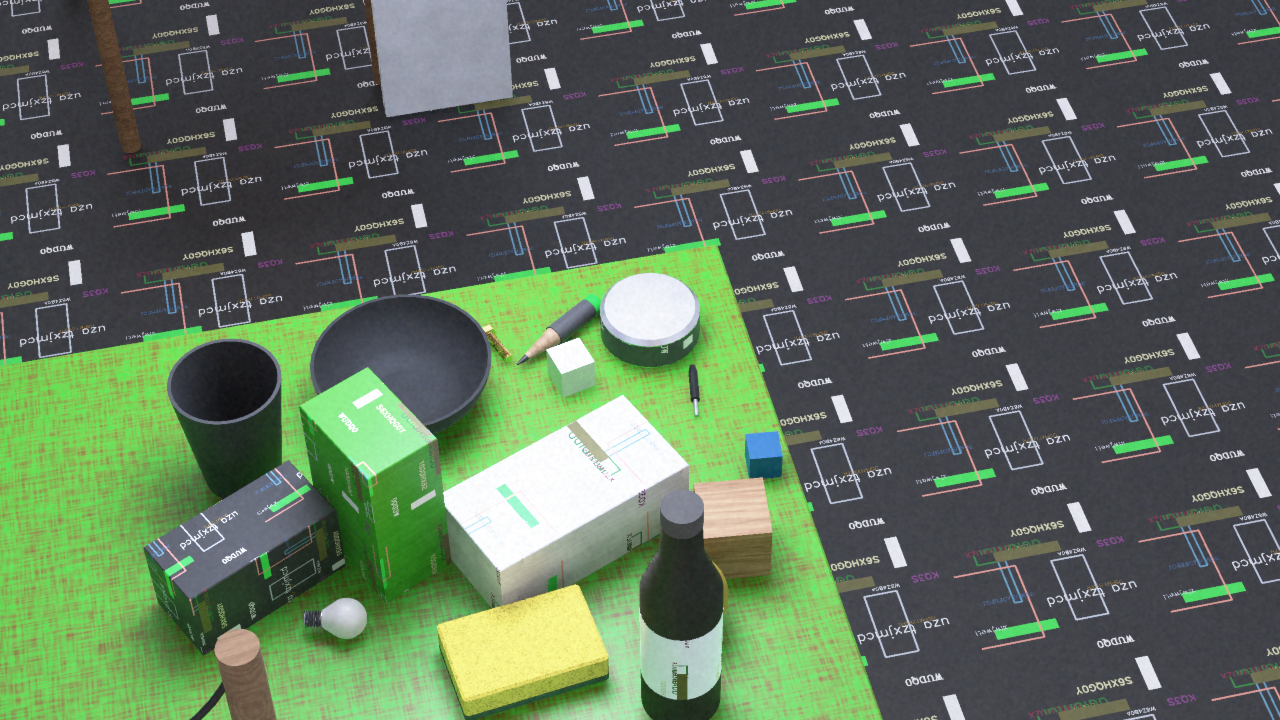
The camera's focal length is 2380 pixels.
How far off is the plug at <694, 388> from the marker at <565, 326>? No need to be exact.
As the crow flies, the marker at <565, 326> to the plug at <694, 388> is 13 cm.
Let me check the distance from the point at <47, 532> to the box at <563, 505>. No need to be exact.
The 3D distance between the point at <47, 532> and the box at <563, 505> comes to 42 cm.
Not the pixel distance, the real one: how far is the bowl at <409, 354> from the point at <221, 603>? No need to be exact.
Measured point to point, the bowl at <409, 354> and the point at <221, 603> are 31 cm apart.
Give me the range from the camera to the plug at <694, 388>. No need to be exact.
The scene depth at the plug at <694, 388> is 199 cm.
